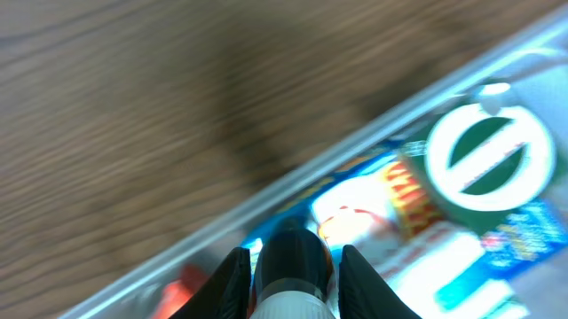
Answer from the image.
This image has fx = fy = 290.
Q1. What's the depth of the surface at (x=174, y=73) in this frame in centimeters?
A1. 21.2 cm

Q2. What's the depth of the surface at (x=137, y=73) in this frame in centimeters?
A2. 21.4 cm

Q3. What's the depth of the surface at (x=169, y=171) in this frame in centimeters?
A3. 21.1 cm

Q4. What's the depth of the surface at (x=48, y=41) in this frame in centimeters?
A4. 21.8 cm

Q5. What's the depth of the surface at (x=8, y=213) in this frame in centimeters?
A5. 21.7 cm

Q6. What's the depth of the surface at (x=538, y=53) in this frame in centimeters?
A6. 19.9 cm

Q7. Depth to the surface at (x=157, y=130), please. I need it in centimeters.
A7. 21.2 cm

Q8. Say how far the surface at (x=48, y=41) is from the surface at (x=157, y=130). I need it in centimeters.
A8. 11.1 cm

